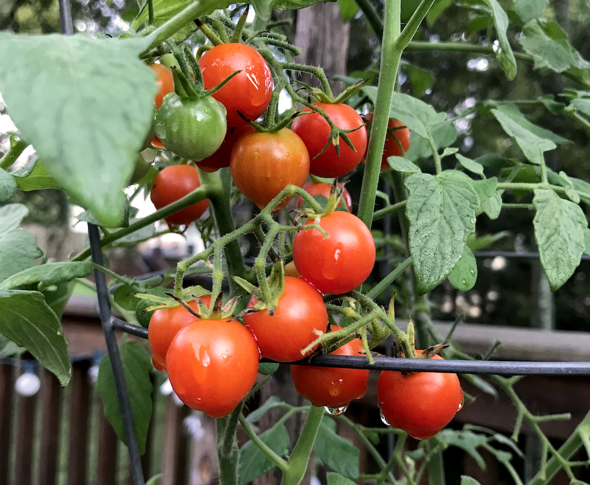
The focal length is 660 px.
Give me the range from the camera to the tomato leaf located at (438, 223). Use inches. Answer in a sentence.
The distance between the lens and the tomato leaf located at (438, 223) is 9.4 in.
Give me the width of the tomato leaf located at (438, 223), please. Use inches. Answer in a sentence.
The physical width of the tomato leaf located at (438, 223) comes out to 1.0 in.
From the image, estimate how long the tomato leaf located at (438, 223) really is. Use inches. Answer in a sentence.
The real-world length of the tomato leaf located at (438, 223) comes to approximately 1.7 in.
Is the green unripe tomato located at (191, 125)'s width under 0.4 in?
no
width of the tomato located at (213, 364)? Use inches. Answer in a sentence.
The width across the tomato located at (213, 364) works out to 1.2 in.
